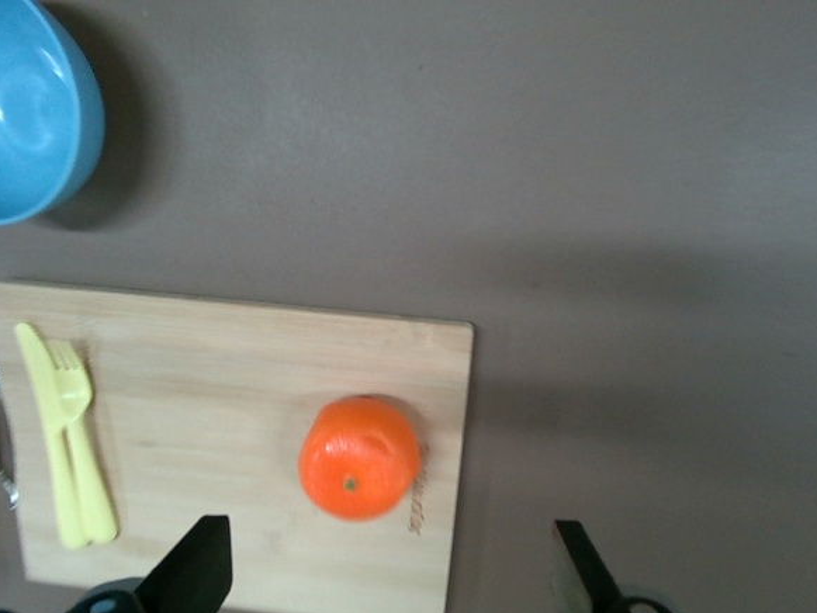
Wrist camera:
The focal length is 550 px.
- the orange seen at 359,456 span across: 0.069 metres
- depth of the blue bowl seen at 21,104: 0.330 metres
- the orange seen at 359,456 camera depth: 0.312 metres
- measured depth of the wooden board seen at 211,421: 0.376 metres
